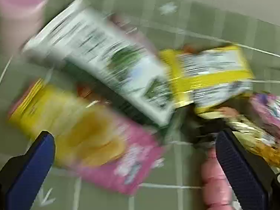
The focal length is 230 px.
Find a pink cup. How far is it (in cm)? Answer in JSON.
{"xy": [19, 20], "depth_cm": 18.5}
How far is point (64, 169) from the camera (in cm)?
17.5
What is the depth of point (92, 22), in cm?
22.0
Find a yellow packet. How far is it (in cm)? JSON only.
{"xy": [207, 71], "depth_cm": 22.6}
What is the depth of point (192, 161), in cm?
22.1
